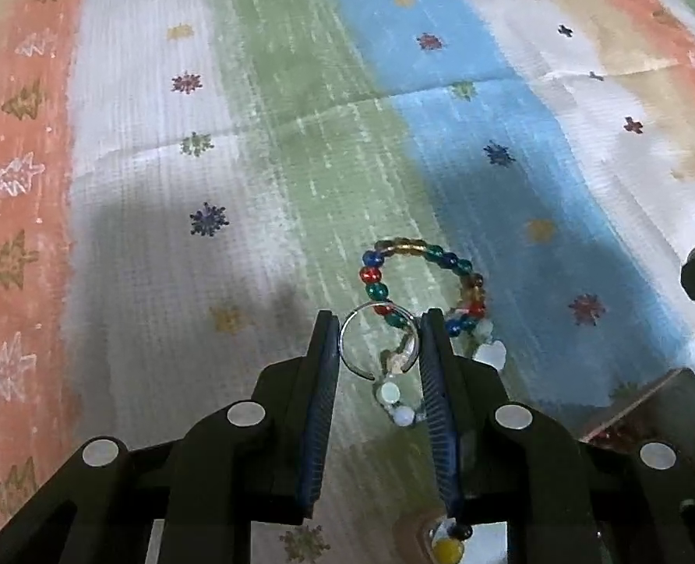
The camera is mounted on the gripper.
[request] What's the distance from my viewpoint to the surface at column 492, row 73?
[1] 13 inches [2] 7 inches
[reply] [1] 13 inches
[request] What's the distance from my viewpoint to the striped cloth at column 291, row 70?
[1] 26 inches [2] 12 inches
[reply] [2] 12 inches
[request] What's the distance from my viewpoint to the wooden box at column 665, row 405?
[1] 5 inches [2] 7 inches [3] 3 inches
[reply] [2] 7 inches
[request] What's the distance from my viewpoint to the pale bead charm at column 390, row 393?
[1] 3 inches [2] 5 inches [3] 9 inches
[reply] [3] 9 inches
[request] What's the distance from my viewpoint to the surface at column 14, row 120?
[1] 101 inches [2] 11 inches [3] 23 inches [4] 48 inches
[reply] [2] 11 inches
